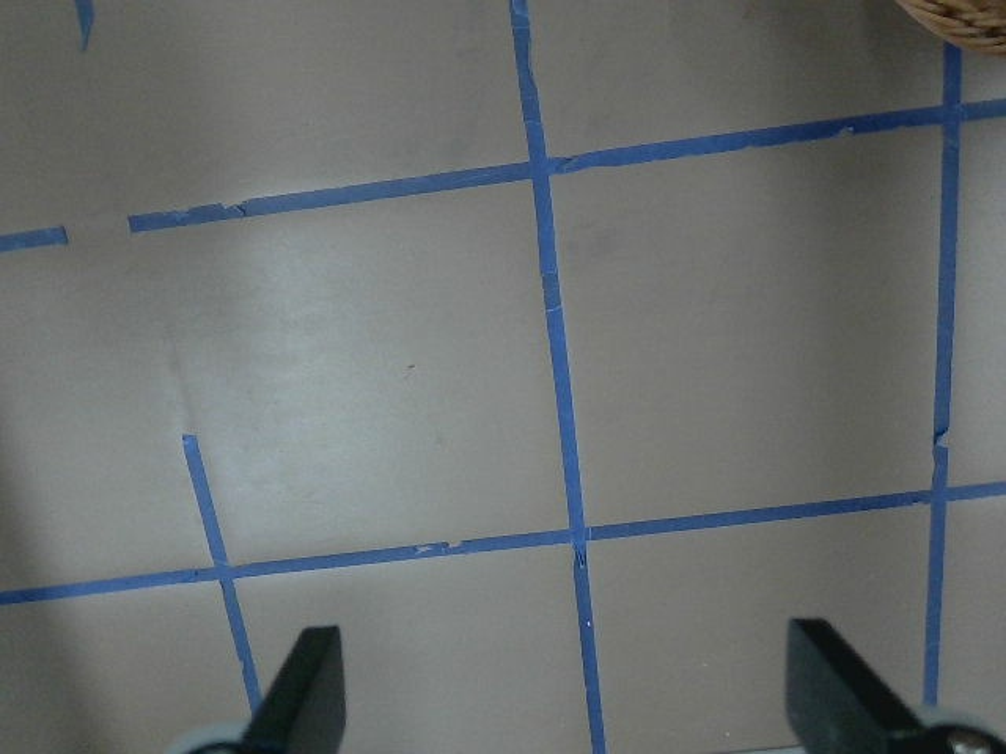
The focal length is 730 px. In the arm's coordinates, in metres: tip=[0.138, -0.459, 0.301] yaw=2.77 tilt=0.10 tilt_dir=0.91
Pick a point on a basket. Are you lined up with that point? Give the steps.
Basket: pixel (972, 24)
Spot straight below the gripper: (539, 370)
Gap right in the image ≈ 0.201 m
Gap up in the image ≈ 0.177 m
Image right, in the arm's axes = (cos(yaw), sin(yaw)) = (cos(2.77), sin(2.77)) = (-0.932, 0.363)
Image up, in the arm's axes = (-sin(yaw), cos(yaw)) = (-0.363, -0.932)
Move = gap right * image right + gap up * image up = 0.201 * (-0.932, 0.363) + 0.177 * (-0.363, -0.932) = (-0.252, -0.092) m
Target = tip + move = (0.138, -0.459) + (-0.252, -0.092) = (-0.114, -0.551) m
Distance to move = sqrt((-0.252)^2 + (-0.092)^2) = 0.268 m
Lined up (within 0.02 m)? 0.268 >= 0.02, so no
